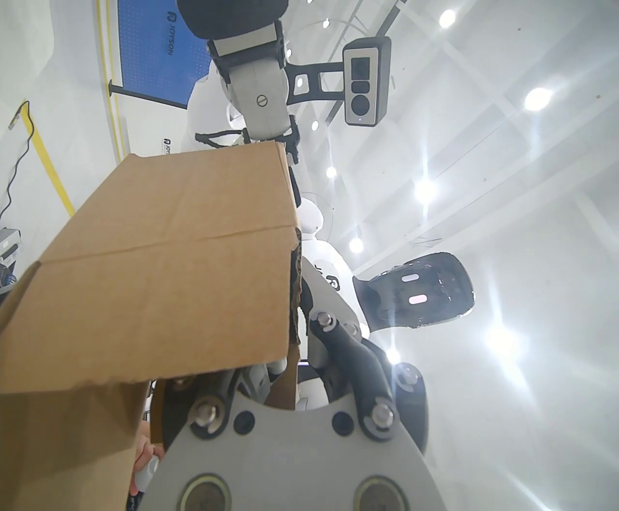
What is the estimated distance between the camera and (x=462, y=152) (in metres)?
3.71

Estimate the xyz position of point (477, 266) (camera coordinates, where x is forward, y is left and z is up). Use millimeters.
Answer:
(3580, -2895, -100)

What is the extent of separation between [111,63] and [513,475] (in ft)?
23.05

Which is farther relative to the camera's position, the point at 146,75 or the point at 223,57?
the point at 146,75

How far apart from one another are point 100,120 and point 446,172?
5005 mm

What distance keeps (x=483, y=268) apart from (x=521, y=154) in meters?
1.72

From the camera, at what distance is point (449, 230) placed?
13.118 feet

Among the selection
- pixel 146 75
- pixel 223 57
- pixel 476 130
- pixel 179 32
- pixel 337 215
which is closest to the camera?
pixel 223 57

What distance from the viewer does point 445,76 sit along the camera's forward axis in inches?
145.07

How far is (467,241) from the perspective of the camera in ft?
12.30

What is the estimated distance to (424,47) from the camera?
3.76 meters

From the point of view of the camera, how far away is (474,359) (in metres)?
3.40

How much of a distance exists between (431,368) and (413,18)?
19.952ft

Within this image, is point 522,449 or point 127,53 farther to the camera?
point 522,449

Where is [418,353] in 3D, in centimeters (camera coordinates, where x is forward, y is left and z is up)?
(408.2, -221.1, -167.9)

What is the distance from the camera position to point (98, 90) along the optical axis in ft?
7.07

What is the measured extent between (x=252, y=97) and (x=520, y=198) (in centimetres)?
444.3

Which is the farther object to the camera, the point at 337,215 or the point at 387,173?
the point at 337,215

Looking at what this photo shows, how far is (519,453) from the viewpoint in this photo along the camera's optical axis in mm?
2654

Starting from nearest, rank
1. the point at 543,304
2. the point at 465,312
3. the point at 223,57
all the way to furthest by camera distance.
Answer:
the point at 223,57
the point at 465,312
the point at 543,304

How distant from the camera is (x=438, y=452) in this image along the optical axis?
11.868ft

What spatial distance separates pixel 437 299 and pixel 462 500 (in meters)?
4.80

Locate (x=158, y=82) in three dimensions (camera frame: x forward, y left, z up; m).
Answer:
(2.520, 1.581, 2.050)
